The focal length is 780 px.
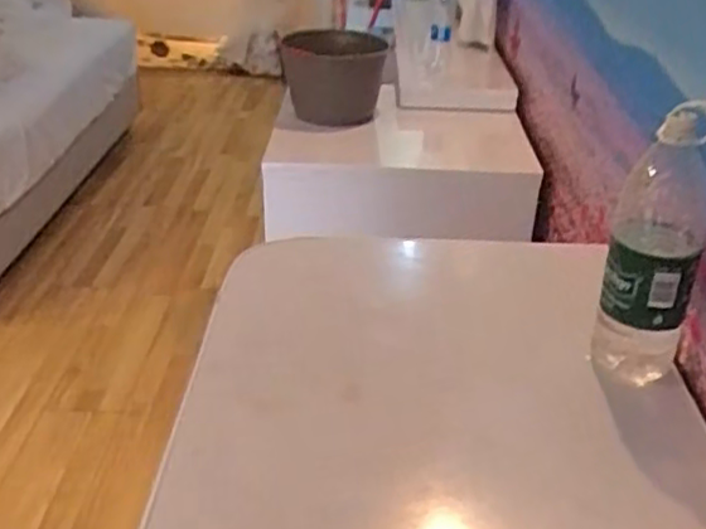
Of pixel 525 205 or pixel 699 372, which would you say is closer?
pixel 699 372

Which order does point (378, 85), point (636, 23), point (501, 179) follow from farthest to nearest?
point (378, 85)
point (501, 179)
point (636, 23)

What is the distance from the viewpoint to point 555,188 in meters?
1.223

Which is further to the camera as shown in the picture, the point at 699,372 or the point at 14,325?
the point at 14,325

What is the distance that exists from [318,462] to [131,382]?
3.199 feet

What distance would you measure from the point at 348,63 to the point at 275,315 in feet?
2.193

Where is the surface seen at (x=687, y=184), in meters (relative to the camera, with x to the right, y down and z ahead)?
(0.318, -0.076, 0.722)

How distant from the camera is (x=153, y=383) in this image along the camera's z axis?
1.620 metres

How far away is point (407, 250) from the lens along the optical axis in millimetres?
1041

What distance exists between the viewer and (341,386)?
82.7 centimetres

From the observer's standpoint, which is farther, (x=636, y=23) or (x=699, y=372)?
(x=636, y=23)

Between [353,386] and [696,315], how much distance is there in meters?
0.365

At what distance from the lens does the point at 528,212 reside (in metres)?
1.382

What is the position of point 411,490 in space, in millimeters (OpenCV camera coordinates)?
(55, 214, 731)

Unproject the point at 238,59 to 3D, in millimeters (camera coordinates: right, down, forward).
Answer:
(-399, -719, 2748)

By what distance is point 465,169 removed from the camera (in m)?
1.296

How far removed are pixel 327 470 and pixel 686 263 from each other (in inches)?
15.76

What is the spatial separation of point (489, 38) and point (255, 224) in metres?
0.743

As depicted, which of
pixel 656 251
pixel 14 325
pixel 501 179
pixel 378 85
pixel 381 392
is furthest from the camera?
pixel 14 325

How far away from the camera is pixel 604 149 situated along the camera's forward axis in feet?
3.490

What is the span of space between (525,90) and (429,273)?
52.3 cm

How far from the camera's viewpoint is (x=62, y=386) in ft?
5.345

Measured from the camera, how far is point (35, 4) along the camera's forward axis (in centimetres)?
247.2
